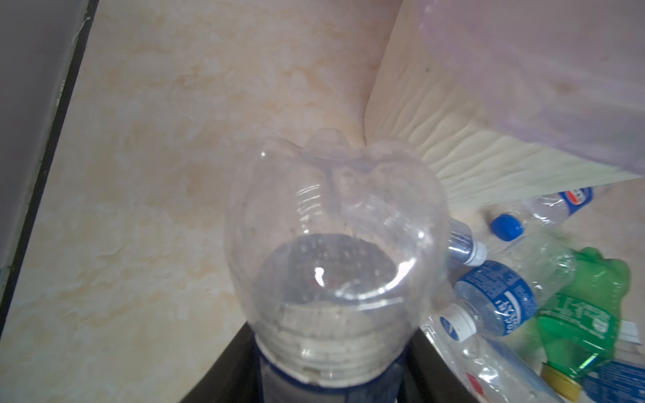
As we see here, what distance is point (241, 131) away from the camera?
0.308 m

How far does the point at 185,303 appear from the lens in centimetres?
25.2

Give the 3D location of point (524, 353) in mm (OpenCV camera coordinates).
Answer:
(246, 188, 280)

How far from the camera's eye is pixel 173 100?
1.008 feet

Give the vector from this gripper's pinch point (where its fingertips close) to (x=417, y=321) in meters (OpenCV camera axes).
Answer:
(0.107, 0.090, 0.169)

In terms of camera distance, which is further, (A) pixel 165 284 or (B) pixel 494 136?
(A) pixel 165 284

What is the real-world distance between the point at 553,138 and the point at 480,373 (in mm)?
230

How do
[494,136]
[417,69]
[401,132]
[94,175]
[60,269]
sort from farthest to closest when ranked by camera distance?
[94,175] → [60,269] → [401,132] → [417,69] → [494,136]

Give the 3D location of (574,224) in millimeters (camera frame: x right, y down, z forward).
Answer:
(368, 46, 333)

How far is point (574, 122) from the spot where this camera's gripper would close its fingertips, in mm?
140

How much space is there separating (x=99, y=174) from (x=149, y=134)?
71mm

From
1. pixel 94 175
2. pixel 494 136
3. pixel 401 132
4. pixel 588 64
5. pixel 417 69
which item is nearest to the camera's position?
pixel 588 64

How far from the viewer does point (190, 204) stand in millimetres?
278

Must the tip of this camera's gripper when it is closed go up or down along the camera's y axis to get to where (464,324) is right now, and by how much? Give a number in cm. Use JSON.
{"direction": "down", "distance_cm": 8.0}

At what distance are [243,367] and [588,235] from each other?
0.488 metres

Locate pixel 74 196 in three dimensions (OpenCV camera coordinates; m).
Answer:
(-0.296, 0.005, 0.265)

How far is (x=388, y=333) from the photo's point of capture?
0.081 metres

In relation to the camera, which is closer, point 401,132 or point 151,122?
point 401,132

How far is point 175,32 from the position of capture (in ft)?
1.092

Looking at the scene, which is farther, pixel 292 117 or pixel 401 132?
pixel 292 117

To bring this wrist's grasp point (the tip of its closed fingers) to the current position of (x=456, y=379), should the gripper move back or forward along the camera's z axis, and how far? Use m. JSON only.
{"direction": "back", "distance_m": 0.035}

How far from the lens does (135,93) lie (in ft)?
0.995

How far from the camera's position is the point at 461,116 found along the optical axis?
0.152 m

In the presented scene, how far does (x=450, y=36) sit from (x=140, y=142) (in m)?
0.349

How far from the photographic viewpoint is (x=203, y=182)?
28.6 centimetres

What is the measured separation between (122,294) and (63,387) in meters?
0.087

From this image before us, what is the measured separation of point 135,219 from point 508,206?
493mm
